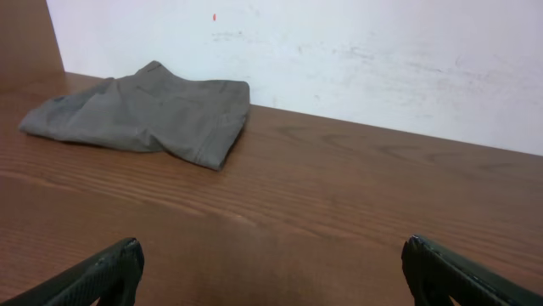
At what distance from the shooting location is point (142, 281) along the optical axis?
247mm

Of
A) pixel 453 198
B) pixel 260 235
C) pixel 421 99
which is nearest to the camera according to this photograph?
pixel 260 235

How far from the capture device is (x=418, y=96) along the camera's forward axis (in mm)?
552

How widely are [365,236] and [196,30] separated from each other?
469 mm

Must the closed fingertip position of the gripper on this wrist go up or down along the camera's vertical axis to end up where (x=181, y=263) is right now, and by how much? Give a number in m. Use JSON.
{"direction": "down", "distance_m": 0.073}

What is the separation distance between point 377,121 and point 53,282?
0.602 meters

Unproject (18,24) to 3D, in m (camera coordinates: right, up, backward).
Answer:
(-0.469, 0.238, -0.502)

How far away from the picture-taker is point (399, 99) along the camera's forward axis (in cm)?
55.9

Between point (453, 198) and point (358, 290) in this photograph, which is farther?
point (453, 198)

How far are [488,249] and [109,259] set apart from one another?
41.6 centimetres

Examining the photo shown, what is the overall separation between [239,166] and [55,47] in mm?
505

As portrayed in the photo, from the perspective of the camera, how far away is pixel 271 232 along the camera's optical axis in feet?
1.034

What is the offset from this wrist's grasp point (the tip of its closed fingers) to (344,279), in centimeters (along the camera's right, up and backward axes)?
(7.3, -9.3, -18.2)

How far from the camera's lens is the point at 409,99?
1.825 ft

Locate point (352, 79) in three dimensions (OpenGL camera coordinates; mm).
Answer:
(158, 148, -549)

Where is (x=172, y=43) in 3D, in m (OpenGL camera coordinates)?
(-0.201, 0.219, -0.547)

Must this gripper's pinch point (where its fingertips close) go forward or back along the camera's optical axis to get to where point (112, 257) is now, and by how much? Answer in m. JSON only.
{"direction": "back", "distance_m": 0.018}

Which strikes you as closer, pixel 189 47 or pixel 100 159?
pixel 100 159

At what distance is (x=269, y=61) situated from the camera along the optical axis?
546 mm

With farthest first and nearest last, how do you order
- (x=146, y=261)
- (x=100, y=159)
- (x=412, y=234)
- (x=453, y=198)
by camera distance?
(x=453, y=198) → (x=100, y=159) → (x=412, y=234) → (x=146, y=261)

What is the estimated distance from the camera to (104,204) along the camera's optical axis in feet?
1.038

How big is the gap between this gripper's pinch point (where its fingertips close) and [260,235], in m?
0.222

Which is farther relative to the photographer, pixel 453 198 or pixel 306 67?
pixel 306 67

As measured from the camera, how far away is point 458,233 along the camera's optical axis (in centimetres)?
35.4

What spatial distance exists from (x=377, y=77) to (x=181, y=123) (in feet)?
1.248

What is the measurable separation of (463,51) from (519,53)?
96mm

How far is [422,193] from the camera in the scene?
0.417 metres
